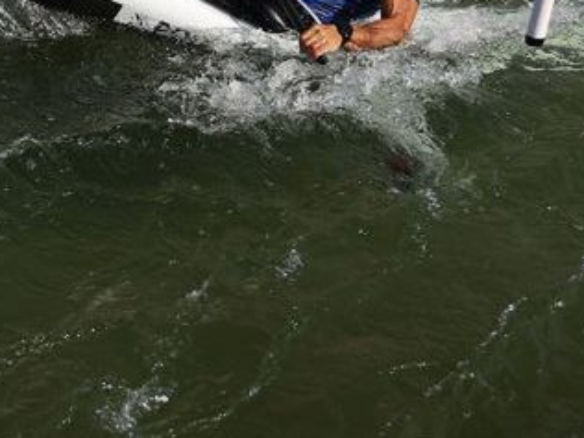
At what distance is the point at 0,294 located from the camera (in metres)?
3.60

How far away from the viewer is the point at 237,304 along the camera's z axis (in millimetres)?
3747

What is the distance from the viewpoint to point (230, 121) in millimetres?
4860

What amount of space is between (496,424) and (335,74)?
2.14 metres

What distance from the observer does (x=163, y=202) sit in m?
4.23

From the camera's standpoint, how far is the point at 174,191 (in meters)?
4.31

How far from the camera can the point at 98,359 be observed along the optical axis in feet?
11.2

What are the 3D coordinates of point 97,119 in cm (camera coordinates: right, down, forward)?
(-70, -36, 474)

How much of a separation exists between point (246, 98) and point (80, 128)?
71cm

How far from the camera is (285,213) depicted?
4.28 m

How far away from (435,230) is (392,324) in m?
0.60

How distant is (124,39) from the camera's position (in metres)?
5.38

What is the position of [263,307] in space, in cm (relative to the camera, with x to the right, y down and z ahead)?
(-8, 25, 375)

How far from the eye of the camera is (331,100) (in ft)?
16.7

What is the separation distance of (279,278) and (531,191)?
3.67 ft

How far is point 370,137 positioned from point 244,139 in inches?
17.9

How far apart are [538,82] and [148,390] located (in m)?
2.69

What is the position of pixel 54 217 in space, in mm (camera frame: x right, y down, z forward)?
(-733, -4, 4033)
